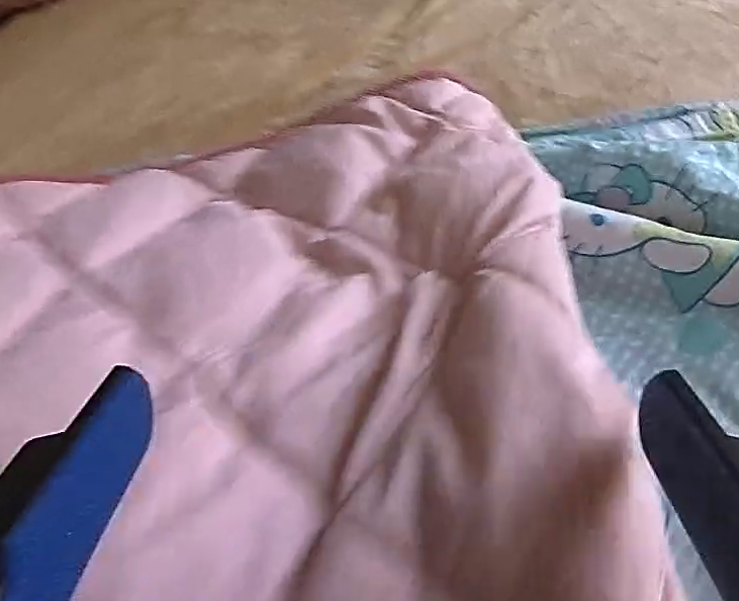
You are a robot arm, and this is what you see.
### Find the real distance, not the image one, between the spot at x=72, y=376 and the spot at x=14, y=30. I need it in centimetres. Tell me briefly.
Approximately 97.2cm.

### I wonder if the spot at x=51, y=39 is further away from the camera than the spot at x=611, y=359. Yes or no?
Yes

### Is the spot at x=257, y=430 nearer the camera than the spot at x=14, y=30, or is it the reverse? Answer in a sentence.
The spot at x=257, y=430 is nearer the lens.

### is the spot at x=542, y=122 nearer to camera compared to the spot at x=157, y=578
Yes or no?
No

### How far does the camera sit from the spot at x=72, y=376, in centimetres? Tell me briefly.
Depth: 17.5cm.

